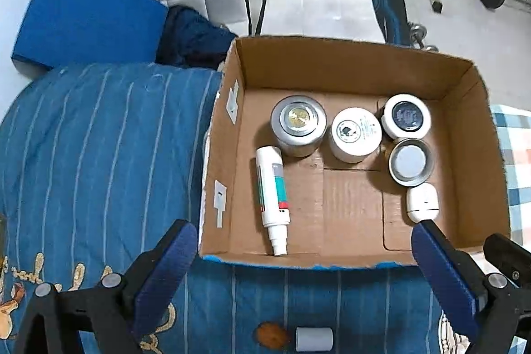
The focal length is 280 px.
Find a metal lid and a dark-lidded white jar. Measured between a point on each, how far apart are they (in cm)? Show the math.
Metal lid: at (412, 163), depth ≈ 34.2 cm
Dark-lidded white jar: at (405, 115), depth ≈ 37.4 cm
Offset across the image ≈ 6.5 cm
Depth offset = 37.4 - 34.2 = 3.2 cm
Straight-line distance = sqrt(offset across the image^2 + depth offset^2) = sqrt(6.5^2 + 3.2^2) = 7.2 cm
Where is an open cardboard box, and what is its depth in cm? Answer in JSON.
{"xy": [346, 61], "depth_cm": 35.2}
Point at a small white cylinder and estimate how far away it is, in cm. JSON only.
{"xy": [313, 339], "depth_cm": 27.2}
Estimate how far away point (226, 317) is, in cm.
29.1
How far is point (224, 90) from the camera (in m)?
0.299
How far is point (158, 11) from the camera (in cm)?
67.4
